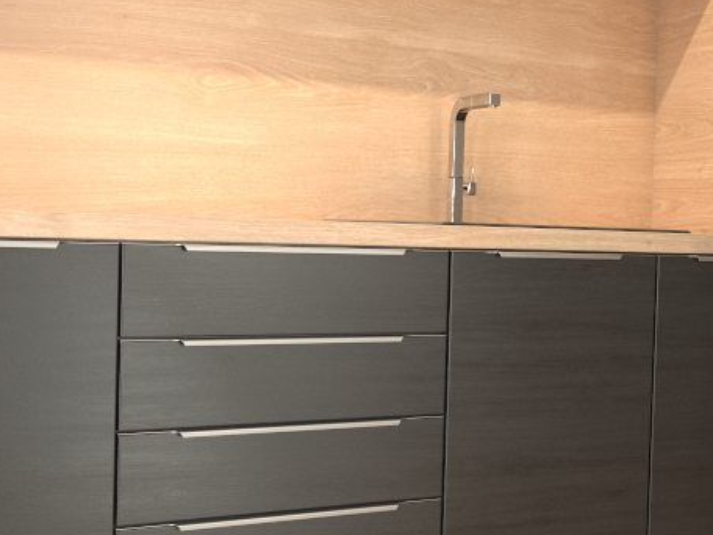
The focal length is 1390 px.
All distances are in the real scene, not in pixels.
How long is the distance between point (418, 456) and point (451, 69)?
3.51 ft

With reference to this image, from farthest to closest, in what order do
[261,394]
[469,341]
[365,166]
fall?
1. [365,166]
2. [469,341]
3. [261,394]

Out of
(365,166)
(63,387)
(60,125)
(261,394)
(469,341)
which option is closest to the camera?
(63,387)

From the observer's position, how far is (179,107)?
2.95 m

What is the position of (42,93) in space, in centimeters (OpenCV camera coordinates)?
(-61, -34, 282)

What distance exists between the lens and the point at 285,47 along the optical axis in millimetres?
3055

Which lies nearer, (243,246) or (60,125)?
(243,246)

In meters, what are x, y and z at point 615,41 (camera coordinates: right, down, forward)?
(0.65, -0.57, 3.47)

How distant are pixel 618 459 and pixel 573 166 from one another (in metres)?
0.91

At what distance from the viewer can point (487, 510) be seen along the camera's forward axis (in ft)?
8.65

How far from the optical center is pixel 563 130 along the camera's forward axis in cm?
341

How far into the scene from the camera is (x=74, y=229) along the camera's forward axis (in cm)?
225

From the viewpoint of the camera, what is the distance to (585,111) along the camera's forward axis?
3.44 meters

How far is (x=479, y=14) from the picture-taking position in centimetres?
328

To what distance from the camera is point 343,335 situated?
2.50m

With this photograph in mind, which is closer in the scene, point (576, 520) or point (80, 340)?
point (80, 340)

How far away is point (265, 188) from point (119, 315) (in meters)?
0.81

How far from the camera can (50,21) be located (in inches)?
111

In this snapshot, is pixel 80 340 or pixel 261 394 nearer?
pixel 80 340

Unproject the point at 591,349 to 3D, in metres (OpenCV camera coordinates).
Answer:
(0.47, 0.16, 2.74)

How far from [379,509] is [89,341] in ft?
2.00

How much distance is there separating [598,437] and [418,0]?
1110 millimetres

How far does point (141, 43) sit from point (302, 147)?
41cm
